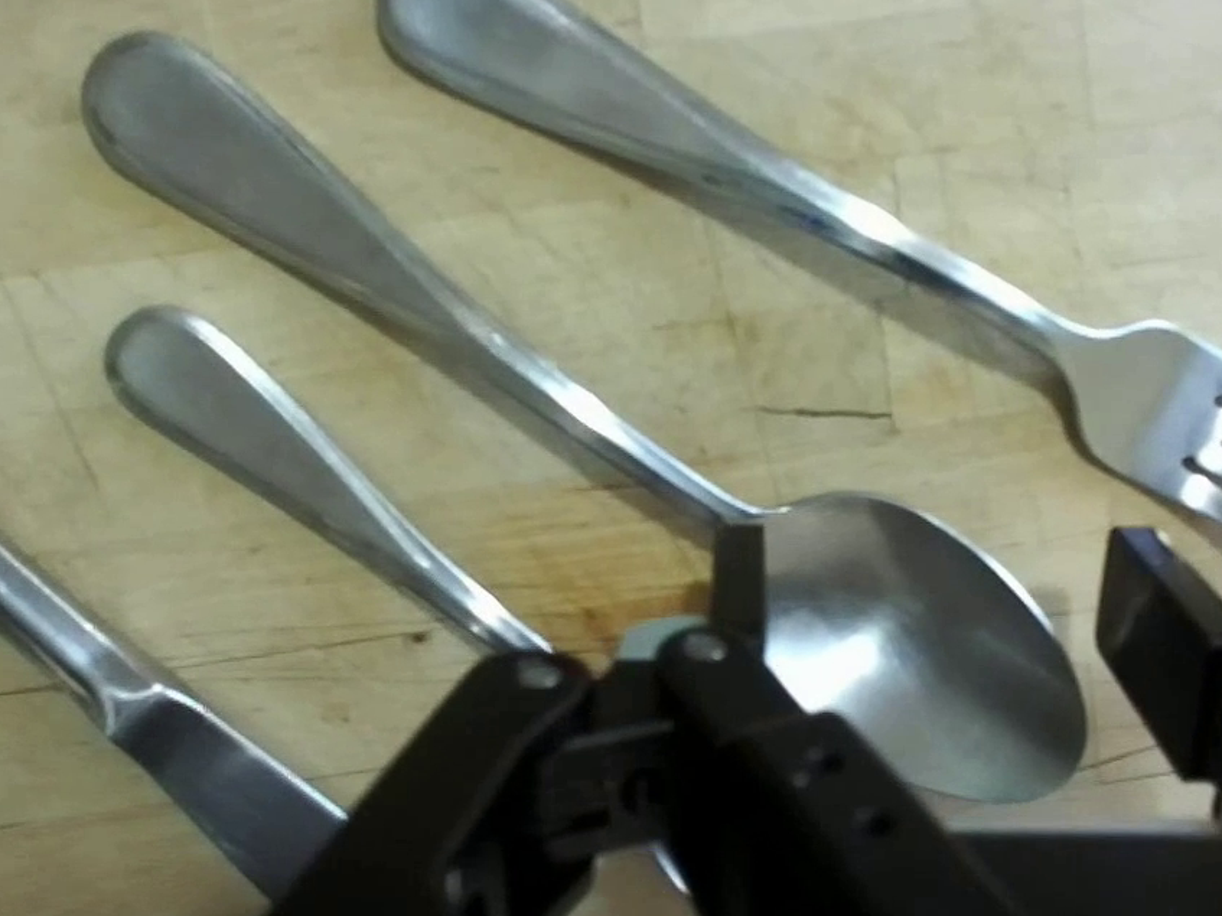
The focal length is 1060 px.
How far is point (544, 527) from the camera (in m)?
0.185
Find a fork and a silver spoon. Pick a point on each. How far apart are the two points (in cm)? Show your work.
Fork: pixel (1195, 424), depth: about 18.6 cm
Silver spoon: pixel (912, 645), depth: about 17.8 cm
Difference across the image: about 6.3 cm
Depth difference = 18.6 - 17.8 = 0.8 cm
Total distance = sqrt(difference across the image^2 + depth difference^2) = sqrt(6.3^2 + 0.8^2) = 6.4 cm
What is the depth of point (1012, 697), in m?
0.177
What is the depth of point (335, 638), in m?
0.186
